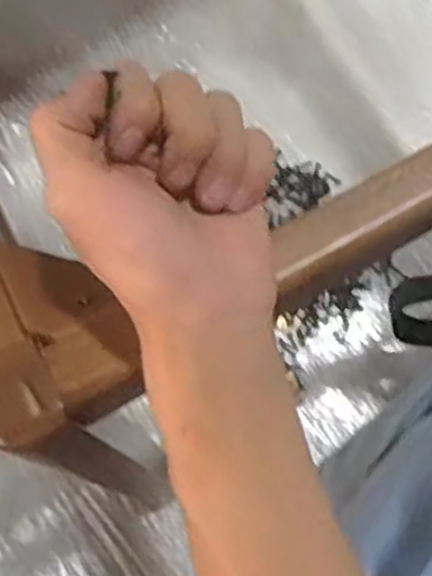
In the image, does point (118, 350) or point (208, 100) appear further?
point (118, 350)

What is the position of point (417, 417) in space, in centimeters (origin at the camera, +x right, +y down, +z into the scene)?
(12.5, 7.8, 48.4)

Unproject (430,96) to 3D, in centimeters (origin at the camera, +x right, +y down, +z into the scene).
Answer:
(23.1, -20.7, 79.2)

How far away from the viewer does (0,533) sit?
0.72 meters

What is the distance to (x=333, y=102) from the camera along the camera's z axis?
80.0cm

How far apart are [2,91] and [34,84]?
0.04 m

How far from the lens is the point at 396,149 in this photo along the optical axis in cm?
77.5

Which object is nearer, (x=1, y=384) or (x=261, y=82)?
(x=1, y=384)

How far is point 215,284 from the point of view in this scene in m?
0.28

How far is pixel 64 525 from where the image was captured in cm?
72.0

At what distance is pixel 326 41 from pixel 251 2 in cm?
10.0

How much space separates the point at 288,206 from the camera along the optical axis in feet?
2.53

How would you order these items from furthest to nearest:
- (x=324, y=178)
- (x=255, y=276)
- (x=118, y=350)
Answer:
(x=324, y=178) > (x=118, y=350) > (x=255, y=276)

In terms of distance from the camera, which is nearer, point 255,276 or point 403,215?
point 255,276

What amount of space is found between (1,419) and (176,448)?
0.250 feet

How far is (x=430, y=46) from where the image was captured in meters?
0.81

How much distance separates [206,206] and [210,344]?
2.10 inches

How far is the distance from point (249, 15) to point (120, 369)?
62.4 cm

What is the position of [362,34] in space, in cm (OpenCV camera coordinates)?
(16.6, -28.6, 82.3)

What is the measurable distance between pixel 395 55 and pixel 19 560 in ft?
2.04

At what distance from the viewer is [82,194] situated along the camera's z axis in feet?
0.86

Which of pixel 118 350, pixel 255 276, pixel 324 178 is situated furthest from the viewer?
pixel 324 178

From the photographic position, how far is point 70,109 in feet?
0.89
